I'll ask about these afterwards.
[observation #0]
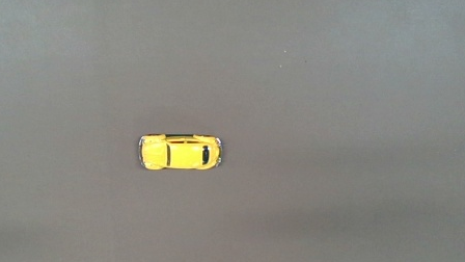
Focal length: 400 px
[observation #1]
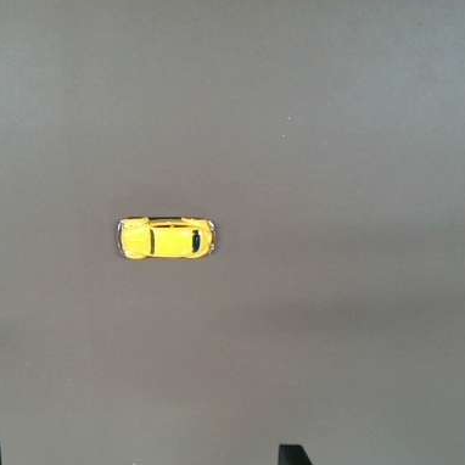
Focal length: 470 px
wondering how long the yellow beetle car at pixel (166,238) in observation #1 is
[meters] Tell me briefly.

Maybe 0.111m.

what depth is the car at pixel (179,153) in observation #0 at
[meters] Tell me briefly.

About 0.531m from the camera.

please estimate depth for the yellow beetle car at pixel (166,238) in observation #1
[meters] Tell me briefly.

It's about 0.528m away.

